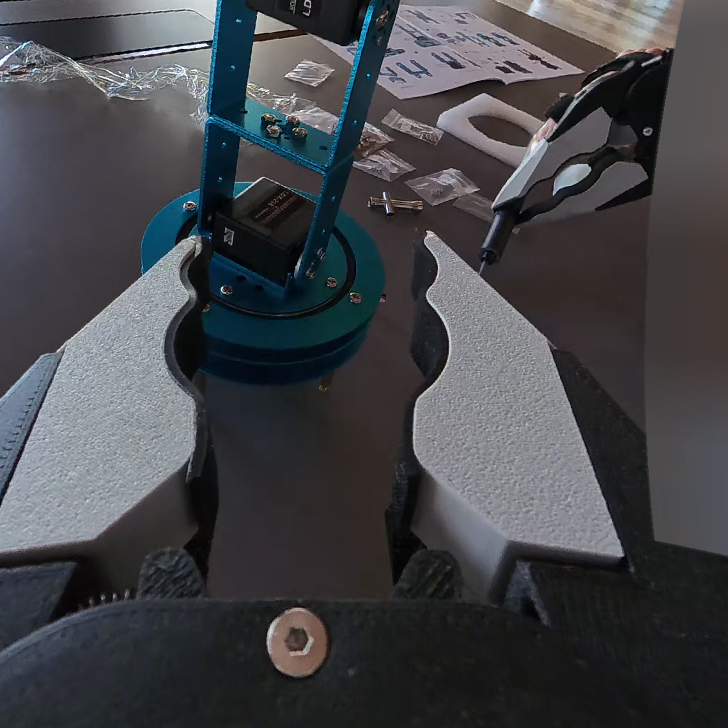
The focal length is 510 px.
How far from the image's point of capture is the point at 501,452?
0.079 m

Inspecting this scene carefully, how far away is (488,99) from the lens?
1.964ft

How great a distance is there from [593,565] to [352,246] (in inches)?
8.63

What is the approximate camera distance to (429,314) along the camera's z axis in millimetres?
103

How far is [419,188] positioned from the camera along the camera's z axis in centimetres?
46.0

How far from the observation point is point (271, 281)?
230mm

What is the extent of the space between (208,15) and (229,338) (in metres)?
0.612

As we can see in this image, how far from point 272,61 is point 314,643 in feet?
2.112

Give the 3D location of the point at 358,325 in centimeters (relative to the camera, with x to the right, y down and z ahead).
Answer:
(-0.3, -2.0, 23.5)

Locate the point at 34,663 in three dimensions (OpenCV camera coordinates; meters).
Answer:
(-0.032, 0.028, 0.051)

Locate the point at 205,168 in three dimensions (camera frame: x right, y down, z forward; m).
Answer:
(-0.067, -0.083, 0.201)

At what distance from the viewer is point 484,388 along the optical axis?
88 millimetres

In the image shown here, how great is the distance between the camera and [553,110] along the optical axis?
1.268ft

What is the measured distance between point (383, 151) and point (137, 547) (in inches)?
18.96

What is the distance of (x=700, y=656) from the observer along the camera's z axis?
62 mm

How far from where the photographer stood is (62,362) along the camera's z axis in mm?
86
